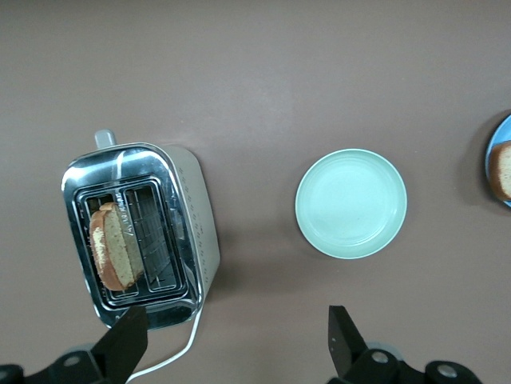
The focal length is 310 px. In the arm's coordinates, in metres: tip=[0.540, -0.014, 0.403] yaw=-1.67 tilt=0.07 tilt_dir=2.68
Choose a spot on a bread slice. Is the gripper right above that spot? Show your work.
Bread slice: pixel (117, 259)
Where the gripper would land: (257, 195)
Gap right in the image ≈ -0.162 m
Gap up in the image ≈ -0.040 m
Image right, in the arm's axes = (cos(yaw), sin(yaw)) = (cos(-1.67), sin(-1.67)) = (-0.099, -0.995)
Image up, in the arm's axes = (-sin(yaw), cos(yaw)) = (0.995, -0.099)
Move = gap right × image right + gap up × image up = -0.162 × (-0.099, -0.995) + (-0.040) × (0.995, -0.099) = (-0.024, 0.165) m
New position = tip + move = (0.540, -0.014) + (-0.024, 0.165) = (0.516, 0.151) m
Length of the move = √((-0.024)² + 0.165²) = 0.167 m
Lined up (within 0.02 m)? 0.167 ≥ 0.02, so no
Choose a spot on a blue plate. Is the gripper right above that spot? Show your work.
Blue plate: pixel (350, 204)
Where the gripper would land: (257, 195)
Gap right in the image ≈ 0.169 m
Gap up in the image ≈ -0.017 m
Image right, in the arm's axes = (cos(yaw), sin(yaw)) = (cos(-1.67), sin(-1.67)) = (-0.099, -0.995)
Image up, in the arm's axes = (-sin(yaw), cos(yaw)) = (0.995, -0.099)
Move = gap right × image right + gap up × image up = 0.169 × (-0.099, -0.995) + (-0.017) × (0.995, -0.099) = (-0.034, -0.166) m
New position = tip + move = (0.540, -0.014) + (-0.034, -0.166) = (0.506, -0.180) m
Length of the move = √((-0.034)² + (-0.166)²) = 0.169 m
Lined up (within 0.02 m)? 0.169 ≥ 0.02, so no
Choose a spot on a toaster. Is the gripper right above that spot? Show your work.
Toaster: pixel (155, 183)
Where the gripper would land: (257, 195)
Gap right in the image ≈ -0.123 m
Gap up in the image ≈ 0.046 m
Image right, in the arm's axes = (cos(yaw), sin(yaw)) = (cos(-1.67), sin(-1.67)) = (-0.099, -0.995)
Image up, in the arm's axes = (-sin(yaw), cos(yaw)) = (0.995, -0.099)
Move = gap right × image right + gap up × image up = -0.123 × (-0.099, -0.995) + 0.046 × (0.995, -0.099) = (0.058, 0.118) m
New position = tip + move = (0.540, -0.014) + (0.058, 0.118) = (0.598, 0.104) m
Length of the move = √(0.058² + 0.118²) = 0.131 m
Lined up (within 0.02 m)? 0.131 ≥ 0.02, so no
